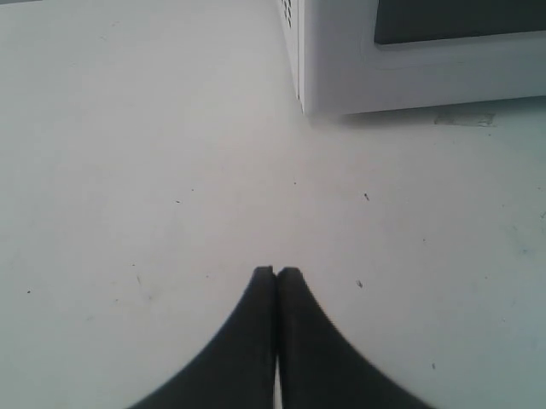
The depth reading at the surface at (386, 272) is 10.2 inches.
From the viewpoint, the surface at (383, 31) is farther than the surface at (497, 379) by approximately 3.8 inches.
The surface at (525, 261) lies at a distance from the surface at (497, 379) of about 3.3 inches.
